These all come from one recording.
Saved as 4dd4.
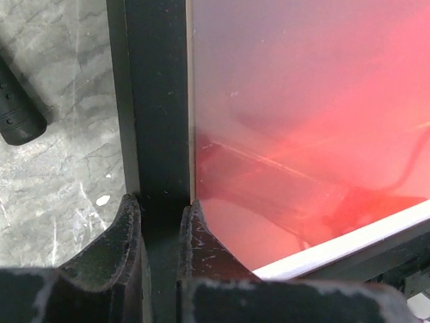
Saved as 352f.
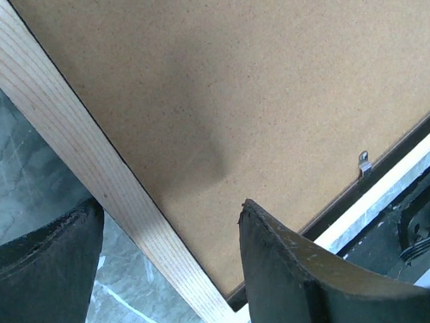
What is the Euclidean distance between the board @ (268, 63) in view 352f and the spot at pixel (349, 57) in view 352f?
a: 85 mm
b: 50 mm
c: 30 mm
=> b
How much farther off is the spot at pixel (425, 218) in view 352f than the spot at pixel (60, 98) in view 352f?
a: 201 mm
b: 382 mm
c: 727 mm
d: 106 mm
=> a
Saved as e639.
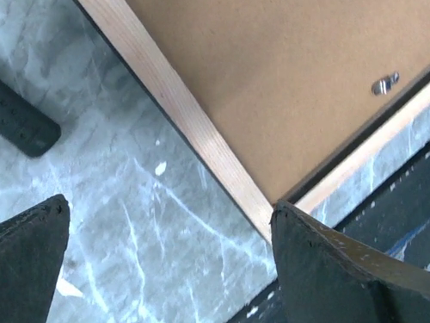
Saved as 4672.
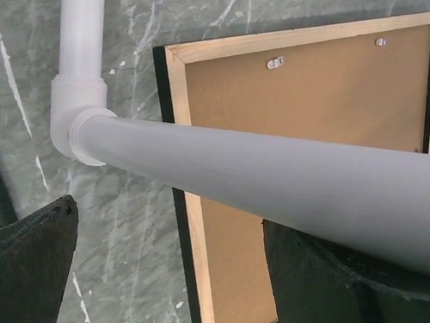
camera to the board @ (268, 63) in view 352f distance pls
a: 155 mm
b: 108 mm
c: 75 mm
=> a
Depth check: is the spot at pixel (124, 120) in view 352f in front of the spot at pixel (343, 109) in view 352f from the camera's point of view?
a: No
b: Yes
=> b
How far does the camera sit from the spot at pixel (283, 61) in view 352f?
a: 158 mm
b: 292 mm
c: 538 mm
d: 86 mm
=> a
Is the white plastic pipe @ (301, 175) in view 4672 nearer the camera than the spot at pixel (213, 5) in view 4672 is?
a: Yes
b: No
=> a
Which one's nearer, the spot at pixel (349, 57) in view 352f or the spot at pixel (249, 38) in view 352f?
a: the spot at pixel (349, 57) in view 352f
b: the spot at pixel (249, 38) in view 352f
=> b
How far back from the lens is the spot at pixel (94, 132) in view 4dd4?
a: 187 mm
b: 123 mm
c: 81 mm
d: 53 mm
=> a
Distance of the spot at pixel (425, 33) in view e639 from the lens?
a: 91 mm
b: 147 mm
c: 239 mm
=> c
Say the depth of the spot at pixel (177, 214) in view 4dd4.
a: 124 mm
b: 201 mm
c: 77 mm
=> a
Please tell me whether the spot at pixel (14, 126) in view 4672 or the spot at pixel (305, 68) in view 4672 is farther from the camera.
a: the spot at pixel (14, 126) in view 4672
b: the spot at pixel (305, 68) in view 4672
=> b
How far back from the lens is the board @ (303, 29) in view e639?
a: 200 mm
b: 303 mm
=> a
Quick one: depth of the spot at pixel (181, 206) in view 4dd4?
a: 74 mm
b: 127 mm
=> b
